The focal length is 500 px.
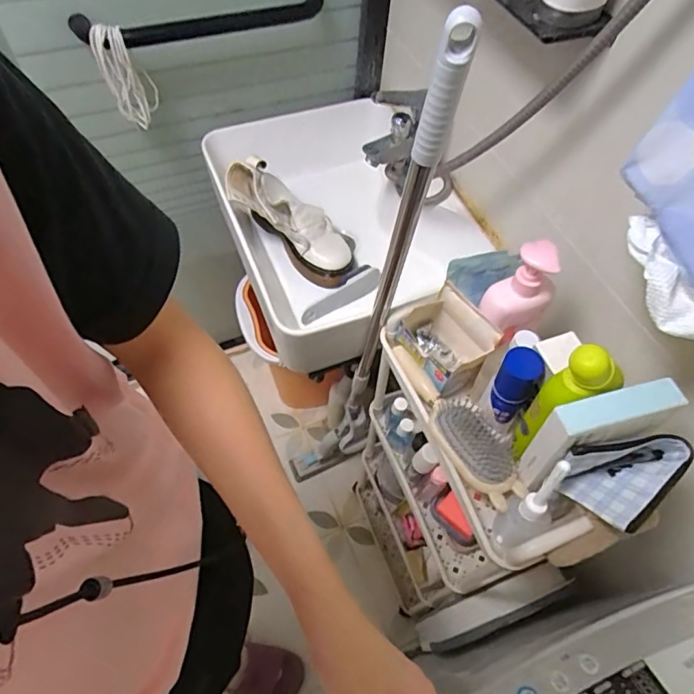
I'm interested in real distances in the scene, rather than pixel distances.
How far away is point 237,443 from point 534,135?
1.851 ft

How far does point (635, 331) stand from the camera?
0.582 m

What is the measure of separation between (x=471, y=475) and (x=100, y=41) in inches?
29.32

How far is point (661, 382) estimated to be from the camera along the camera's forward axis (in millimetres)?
454

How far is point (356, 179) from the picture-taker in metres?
0.934

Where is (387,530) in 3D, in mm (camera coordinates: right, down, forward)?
(102, 460, 1255)

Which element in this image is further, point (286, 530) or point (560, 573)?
point (560, 573)

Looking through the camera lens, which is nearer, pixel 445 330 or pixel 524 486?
pixel 524 486

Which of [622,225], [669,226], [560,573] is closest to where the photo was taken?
[669,226]

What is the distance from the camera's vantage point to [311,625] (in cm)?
31.4

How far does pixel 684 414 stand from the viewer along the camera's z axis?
55.8 centimetres

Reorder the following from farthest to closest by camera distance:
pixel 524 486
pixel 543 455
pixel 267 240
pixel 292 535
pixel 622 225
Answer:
1. pixel 267 240
2. pixel 622 225
3. pixel 524 486
4. pixel 543 455
5. pixel 292 535

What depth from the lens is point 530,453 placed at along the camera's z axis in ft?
1.718

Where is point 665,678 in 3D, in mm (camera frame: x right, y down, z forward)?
(297, 309, 467)

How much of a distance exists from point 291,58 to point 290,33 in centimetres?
4.2

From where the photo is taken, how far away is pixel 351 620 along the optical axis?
316 mm

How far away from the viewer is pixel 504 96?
0.680m

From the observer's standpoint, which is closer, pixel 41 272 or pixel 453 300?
pixel 41 272

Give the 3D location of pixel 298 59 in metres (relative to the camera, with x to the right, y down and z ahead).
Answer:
(-0.080, -0.477, 0.832)

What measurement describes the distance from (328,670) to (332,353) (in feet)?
1.657

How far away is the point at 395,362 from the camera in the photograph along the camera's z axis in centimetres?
65.6

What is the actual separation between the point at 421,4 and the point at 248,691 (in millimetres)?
1350

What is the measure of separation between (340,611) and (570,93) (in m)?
0.582
